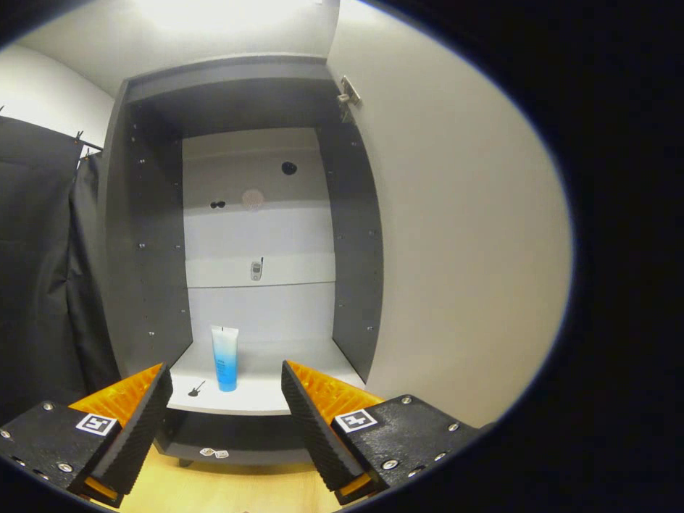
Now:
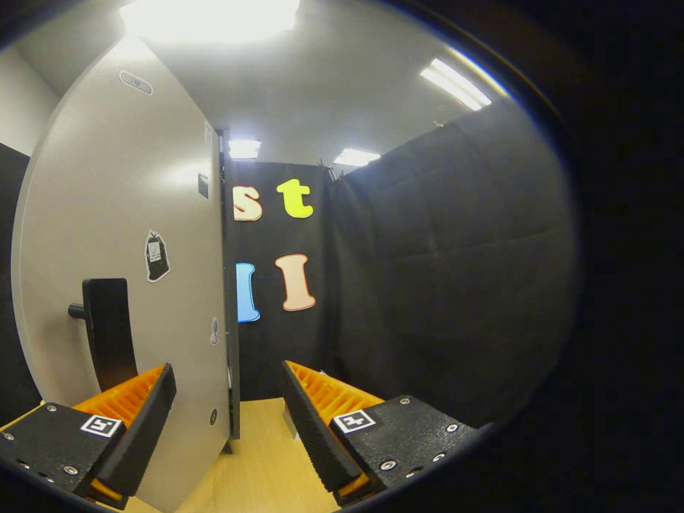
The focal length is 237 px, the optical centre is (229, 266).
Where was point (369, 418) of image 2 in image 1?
on the gripper
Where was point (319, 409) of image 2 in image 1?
on the gripper
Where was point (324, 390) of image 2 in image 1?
on the gripper
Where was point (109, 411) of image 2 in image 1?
on the gripper
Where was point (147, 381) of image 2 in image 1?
on the gripper
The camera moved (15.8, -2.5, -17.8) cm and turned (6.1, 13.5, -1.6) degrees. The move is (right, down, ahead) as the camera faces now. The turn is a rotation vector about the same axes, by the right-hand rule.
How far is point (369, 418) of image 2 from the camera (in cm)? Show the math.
In image 1: it moves with the camera, so can't triangulate
Depth by eye ≈ 6.0 cm
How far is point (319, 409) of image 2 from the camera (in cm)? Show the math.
In image 1: it moves with the camera, so can't triangulate
Depth by eye ≈ 8.5 cm
